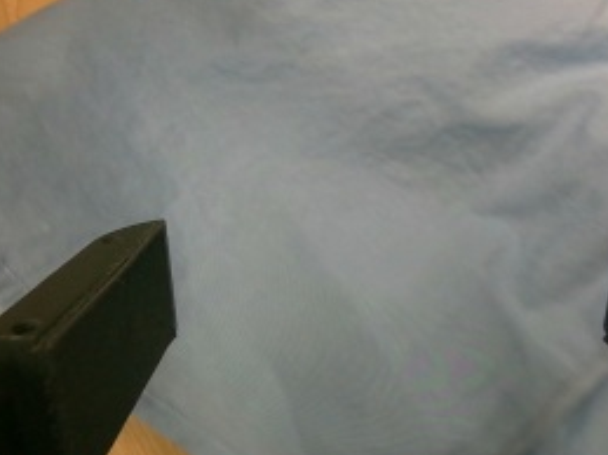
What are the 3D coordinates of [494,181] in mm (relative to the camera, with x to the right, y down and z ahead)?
(56, -13, 146)

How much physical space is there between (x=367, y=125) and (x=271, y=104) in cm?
3.2

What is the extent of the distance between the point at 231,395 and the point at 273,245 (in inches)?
1.75

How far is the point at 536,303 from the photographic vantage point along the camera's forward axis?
0.455 feet

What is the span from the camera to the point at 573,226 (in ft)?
0.44

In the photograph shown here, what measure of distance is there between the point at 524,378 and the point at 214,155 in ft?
0.37

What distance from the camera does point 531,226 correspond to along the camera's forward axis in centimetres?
13.9

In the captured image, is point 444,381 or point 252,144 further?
point 252,144

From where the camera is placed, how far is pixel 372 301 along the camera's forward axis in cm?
15.1

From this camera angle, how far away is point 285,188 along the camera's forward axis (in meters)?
0.16

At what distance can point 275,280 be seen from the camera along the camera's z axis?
0.513 ft

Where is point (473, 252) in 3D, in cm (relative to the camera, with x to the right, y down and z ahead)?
(5.0, 0.7, 14.6)

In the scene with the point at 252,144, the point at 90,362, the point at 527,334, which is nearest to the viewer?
the point at 90,362

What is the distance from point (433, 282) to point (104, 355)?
10.0cm

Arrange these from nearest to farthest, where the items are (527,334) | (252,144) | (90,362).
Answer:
(90,362) < (527,334) < (252,144)

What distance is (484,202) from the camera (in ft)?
0.48

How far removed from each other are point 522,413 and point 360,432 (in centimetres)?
4.5

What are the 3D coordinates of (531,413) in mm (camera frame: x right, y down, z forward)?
(63, 51, 137)

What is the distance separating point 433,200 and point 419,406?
0.196ft

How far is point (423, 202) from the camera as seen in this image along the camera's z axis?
6.02 inches

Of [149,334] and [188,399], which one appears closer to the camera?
[149,334]

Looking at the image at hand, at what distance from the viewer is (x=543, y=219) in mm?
138
